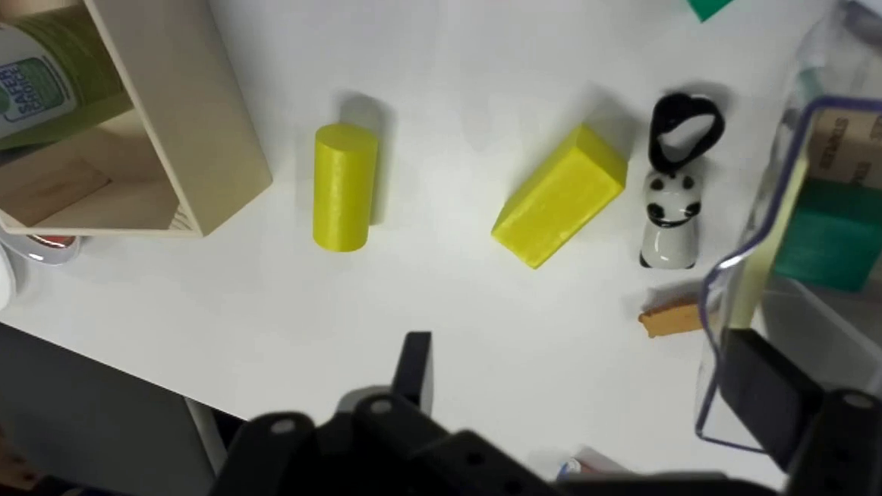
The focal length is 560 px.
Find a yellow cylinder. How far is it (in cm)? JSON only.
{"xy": [344, 187], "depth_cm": 27.9}
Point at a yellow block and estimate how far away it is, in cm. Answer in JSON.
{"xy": [560, 197], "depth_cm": 24.9}
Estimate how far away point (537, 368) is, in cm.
35.7
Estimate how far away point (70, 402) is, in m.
0.886
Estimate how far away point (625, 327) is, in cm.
32.0
